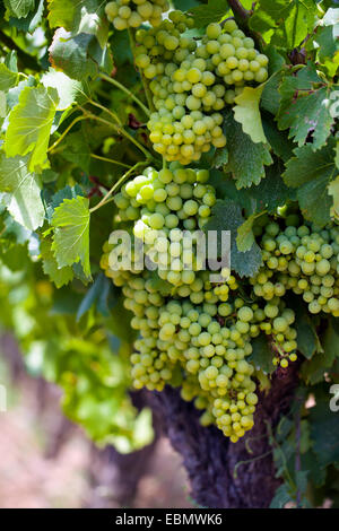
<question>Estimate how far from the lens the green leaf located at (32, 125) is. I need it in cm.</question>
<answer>92.0 cm</answer>
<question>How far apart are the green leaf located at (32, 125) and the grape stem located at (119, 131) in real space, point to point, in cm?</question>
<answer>12.1 cm</answer>
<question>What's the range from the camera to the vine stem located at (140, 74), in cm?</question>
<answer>94.5 cm</answer>
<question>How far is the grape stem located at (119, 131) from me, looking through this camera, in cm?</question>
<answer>100.9 cm</answer>
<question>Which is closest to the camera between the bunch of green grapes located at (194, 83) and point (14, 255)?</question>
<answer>the bunch of green grapes located at (194, 83)</answer>
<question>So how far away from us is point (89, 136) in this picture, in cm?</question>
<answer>106.1 cm</answer>
